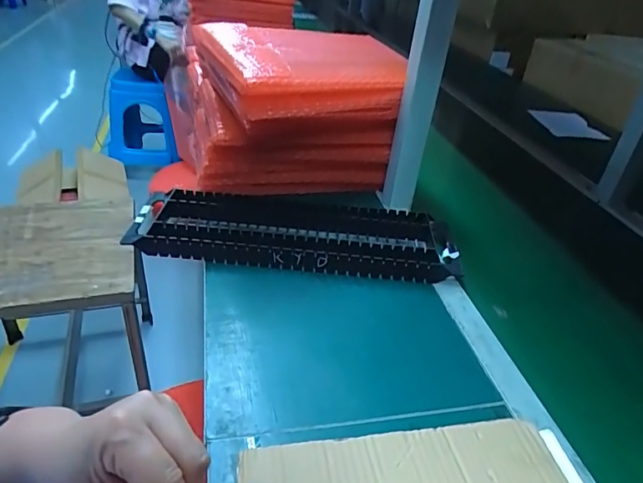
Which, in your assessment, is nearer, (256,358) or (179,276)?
(256,358)

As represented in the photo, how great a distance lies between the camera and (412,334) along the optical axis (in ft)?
1.828

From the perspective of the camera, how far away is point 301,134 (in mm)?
692

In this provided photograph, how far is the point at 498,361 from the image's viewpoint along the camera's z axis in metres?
0.548

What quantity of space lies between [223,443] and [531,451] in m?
0.281

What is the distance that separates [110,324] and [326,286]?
1.092 metres

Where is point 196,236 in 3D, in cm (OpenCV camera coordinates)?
(-16.7, -0.6, 62.8)

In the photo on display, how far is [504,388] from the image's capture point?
1.672 feet

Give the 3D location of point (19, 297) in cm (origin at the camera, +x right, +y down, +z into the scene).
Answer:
(-60.2, 11.1, 93.8)

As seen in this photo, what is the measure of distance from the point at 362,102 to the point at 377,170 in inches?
5.86

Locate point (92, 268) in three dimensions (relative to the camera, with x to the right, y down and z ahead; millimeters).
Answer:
(-514, 61, 1055)

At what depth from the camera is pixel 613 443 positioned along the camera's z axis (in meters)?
0.753

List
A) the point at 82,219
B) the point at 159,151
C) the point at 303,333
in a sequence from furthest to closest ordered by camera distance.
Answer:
the point at 159,151
the point at 82,219
the point at 303,333

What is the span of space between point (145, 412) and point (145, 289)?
1.294m

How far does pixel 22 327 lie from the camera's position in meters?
1.463

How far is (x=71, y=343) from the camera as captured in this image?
1.481m

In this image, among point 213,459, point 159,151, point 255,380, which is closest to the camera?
point 213,459

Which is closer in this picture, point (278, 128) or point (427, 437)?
point (427, 437)

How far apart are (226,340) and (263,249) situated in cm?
15.4

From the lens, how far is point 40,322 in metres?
1.459

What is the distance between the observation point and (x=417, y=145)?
766mm

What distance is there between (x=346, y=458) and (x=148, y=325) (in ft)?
4.205

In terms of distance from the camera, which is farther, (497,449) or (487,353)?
(487,353)
